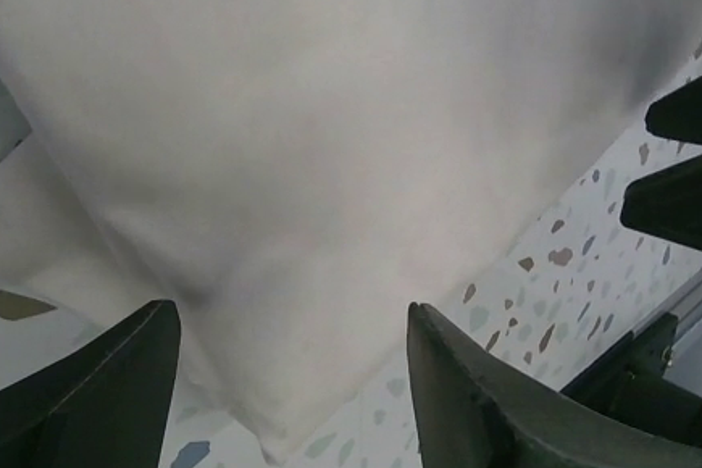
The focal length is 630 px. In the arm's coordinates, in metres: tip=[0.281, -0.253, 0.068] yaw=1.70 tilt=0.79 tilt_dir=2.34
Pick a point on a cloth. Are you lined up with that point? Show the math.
Cloth: pixel (309, 55)
Going straight down, the gripper lands at: (229, 271)
Gap right in the image ≈ 0.027 m
Gap up in the image ≈ 0.053 m
Image right, in the arm's axes = (cos(yaw), sin(yaw)) = (cos(1.70), sin(1.70)) = (-0.129, 0.992)
Image up, in the arm's axes = (-sin(yaw), cos(yaw)) = (-0.992, -0.129)
Move = gap right * image right + gap up * image up = 0.027 * (-0.129, 0.992) + 0.053 * (-0.992, -0.129) = (-0.056, 0.020) m
Target = tip + move = (0.281, -0.253) + (-0.056, 0.020) = (0.225, -0.233) m
Length of the move = sqrt((-0.056)^2 + 0.020^2) = 0.059 m
Lined up (within 0.02 m)? 0.059 >= 0.02, so no
